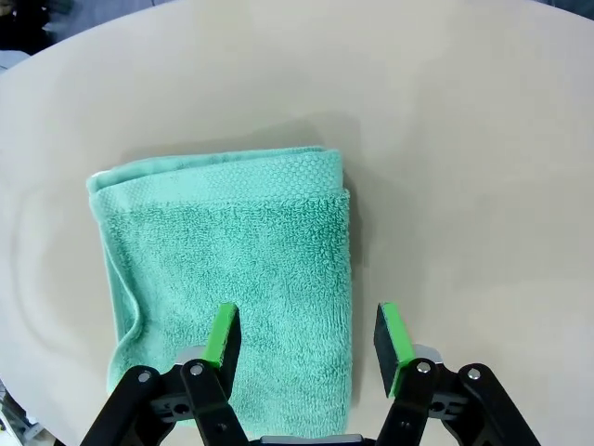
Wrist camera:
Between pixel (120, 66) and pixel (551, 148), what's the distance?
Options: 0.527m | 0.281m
0.281m
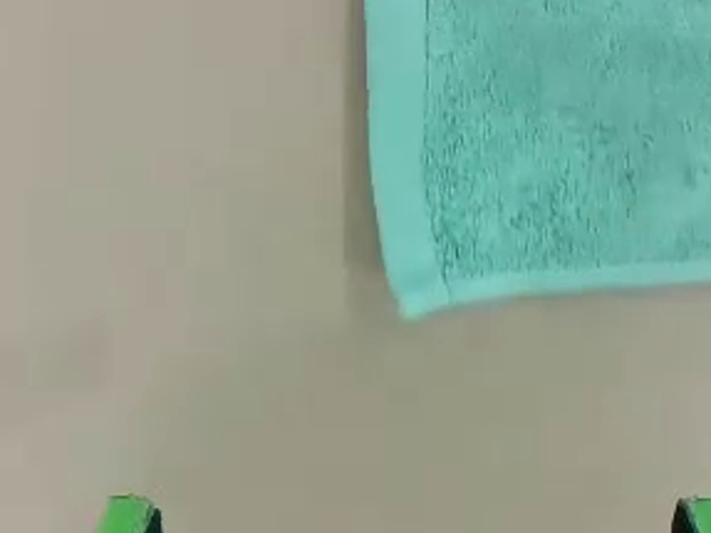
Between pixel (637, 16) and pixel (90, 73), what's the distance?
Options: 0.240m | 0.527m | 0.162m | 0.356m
0.162m
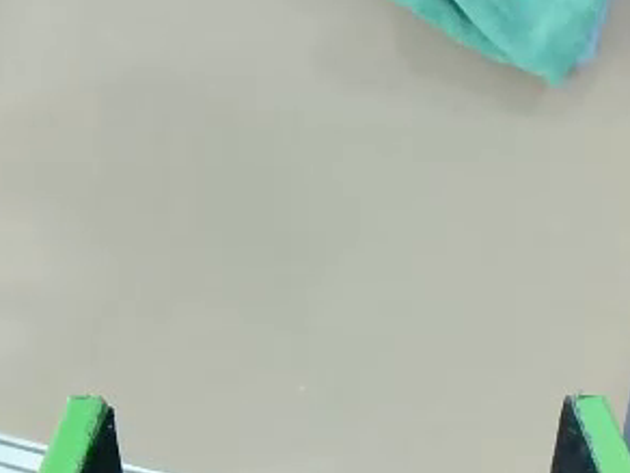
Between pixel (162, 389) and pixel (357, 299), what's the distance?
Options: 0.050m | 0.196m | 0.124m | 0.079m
0.196m
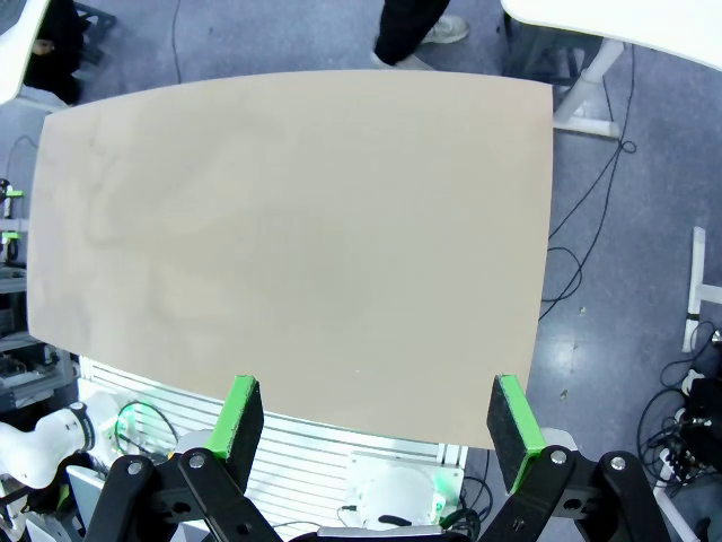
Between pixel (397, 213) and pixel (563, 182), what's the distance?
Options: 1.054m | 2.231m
1.054m
